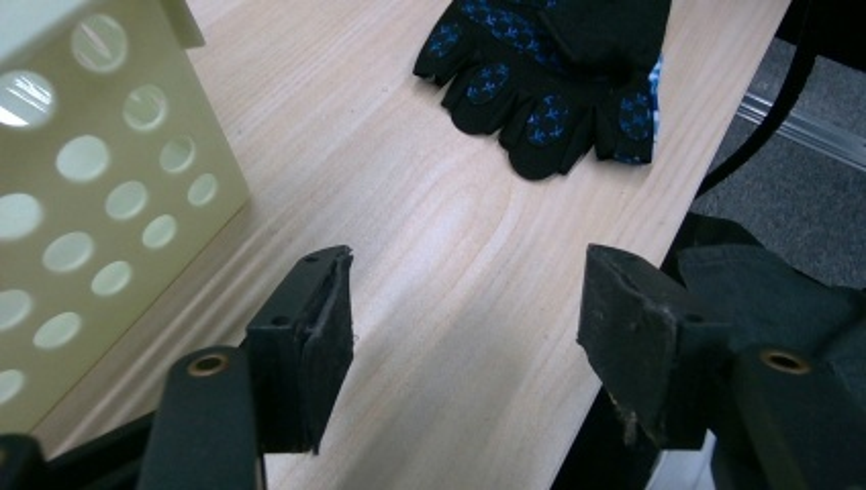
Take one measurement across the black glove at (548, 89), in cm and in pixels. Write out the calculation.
Physical size ≈ 7.4 cm
Edges: (448, 89), (656, 89)
Size in the image = 656 − 448 = 208 px
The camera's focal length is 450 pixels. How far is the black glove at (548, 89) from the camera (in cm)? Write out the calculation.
Depth = focal length × physical size / size in the image = 450 × 7.4 / 208 = 16.0 cm
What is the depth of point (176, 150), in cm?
10.1
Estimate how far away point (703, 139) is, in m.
0.164
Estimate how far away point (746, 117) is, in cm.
108.6
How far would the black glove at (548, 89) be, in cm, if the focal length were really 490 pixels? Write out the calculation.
Depth = focal length × physical size / size in the image = 490 × 7.4 / 208 = 17.4 cm
